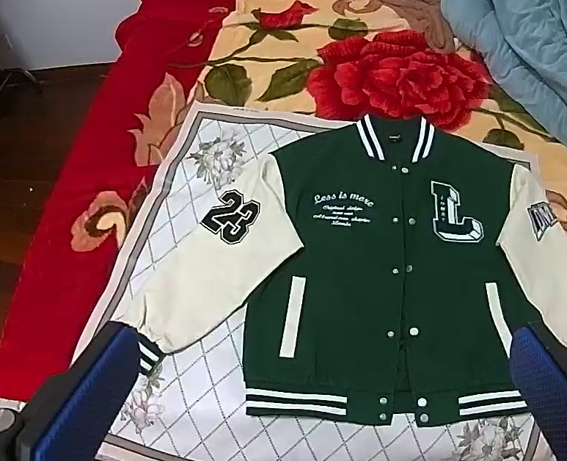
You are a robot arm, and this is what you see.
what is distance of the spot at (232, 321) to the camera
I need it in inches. 28.8
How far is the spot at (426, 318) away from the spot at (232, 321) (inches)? 12.7
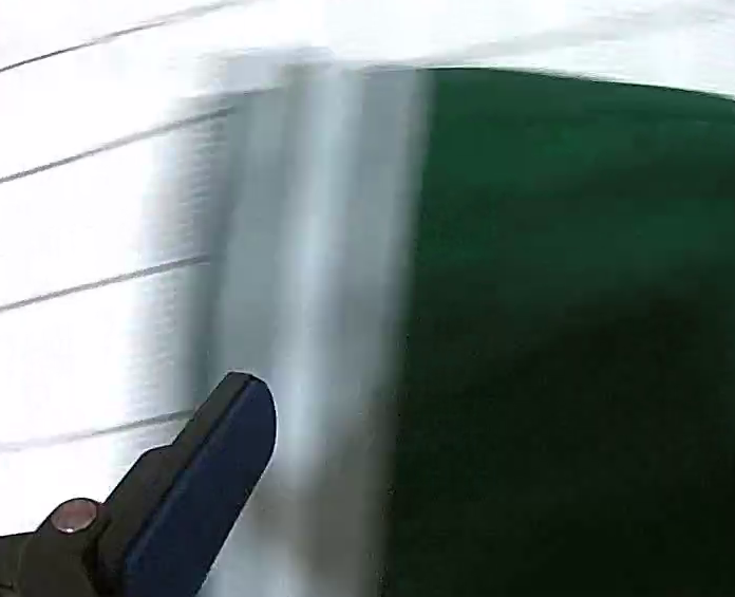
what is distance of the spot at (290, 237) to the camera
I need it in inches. 9.6
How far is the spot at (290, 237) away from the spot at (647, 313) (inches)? 5.4
